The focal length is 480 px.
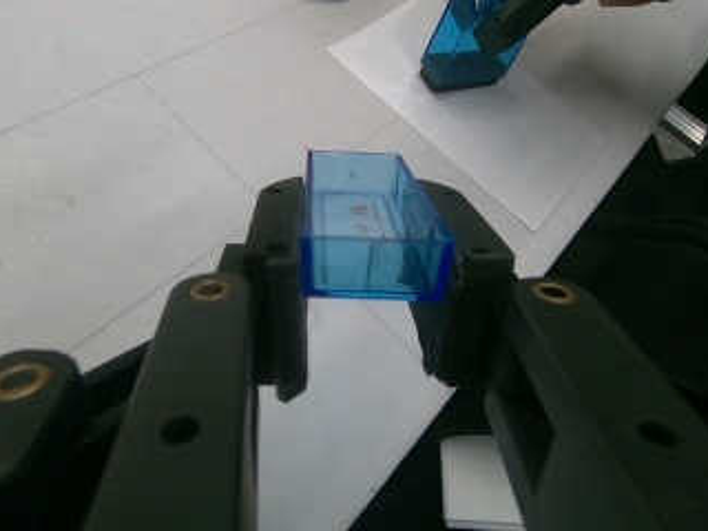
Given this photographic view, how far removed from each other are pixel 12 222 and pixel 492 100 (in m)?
0.253

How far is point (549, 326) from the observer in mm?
73

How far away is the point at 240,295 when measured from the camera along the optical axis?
0.252ft

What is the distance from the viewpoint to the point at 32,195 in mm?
175

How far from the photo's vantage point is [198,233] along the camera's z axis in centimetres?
19.1

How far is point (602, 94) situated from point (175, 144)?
27.8cm

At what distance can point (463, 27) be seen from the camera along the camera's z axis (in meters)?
0.250

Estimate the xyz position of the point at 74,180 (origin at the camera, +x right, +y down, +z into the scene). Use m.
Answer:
(-0.112, -0.034, 0.184)

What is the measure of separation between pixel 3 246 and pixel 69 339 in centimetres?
4.4

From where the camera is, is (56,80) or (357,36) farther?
(357,36)

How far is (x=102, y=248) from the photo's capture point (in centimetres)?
17.6

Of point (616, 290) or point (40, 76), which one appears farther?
point (616, 290)

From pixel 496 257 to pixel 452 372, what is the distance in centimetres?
2.4

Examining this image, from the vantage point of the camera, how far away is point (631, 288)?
0.258 metres

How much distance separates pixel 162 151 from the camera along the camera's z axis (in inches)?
8.00

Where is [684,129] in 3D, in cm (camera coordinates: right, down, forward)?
(94.2, -38.9, 142.5)

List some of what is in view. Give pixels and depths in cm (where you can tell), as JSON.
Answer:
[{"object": "paper", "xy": [518, 133], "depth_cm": 28.2}, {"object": "clear blue cap", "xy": [368, 226]}]

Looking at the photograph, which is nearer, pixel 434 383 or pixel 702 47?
pixel 434 383
